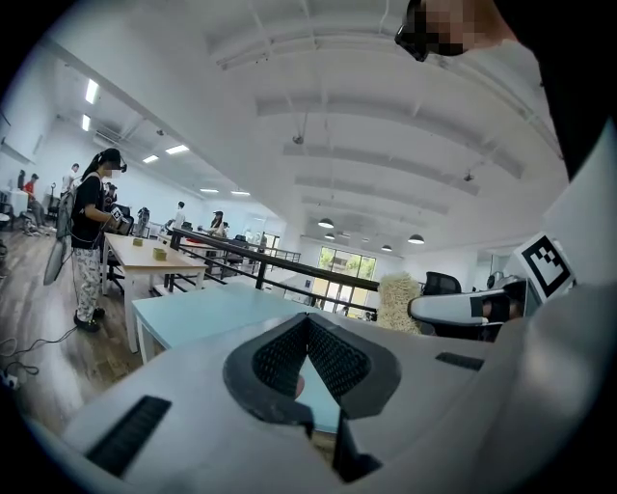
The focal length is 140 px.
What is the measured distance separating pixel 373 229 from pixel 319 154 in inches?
168.02

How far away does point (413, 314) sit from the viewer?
114 mm

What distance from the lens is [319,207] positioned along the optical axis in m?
6.623

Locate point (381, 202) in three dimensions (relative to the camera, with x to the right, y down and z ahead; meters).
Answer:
(2.739, -1.388, 4.885)

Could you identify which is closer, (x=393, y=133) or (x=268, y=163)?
(x=393, y=133)

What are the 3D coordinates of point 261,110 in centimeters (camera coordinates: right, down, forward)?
(-91.0, -261.5, 226.3)

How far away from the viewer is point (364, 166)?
3549 mm

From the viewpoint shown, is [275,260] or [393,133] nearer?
[275,260]

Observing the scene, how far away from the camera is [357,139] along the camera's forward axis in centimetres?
279.2

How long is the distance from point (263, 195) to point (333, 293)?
19.652 feet

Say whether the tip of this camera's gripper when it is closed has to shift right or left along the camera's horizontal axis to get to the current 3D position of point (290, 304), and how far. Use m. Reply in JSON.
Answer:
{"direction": "left", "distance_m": 0.121}

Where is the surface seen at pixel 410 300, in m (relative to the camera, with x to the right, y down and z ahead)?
(0.110, 0.065, 0.128)

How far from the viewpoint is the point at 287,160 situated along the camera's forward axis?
4.092m

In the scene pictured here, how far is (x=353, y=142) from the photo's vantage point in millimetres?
2922

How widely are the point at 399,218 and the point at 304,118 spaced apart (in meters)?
5.091

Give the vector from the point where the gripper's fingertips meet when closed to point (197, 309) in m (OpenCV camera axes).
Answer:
(-0.498, 0.258, 0.407)

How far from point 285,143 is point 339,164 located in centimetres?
159.1

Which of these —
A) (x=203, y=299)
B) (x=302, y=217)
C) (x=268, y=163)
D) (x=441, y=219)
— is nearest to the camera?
(x=203, y=299)

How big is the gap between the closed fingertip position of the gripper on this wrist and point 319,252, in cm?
647.0

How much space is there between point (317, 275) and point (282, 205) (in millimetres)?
4365

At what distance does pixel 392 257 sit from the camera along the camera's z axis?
620.1cm

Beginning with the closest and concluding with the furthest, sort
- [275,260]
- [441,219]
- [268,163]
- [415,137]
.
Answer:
[275,260] → [415,137] → [268,163] → [441,219]

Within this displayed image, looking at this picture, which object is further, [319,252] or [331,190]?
[319,252]

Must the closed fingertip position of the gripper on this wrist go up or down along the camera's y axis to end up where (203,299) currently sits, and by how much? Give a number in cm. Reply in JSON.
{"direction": "down", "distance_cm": 25.9}

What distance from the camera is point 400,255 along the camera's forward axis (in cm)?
611.0

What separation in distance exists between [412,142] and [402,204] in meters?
2.613

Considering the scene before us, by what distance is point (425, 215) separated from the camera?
14.842 ft
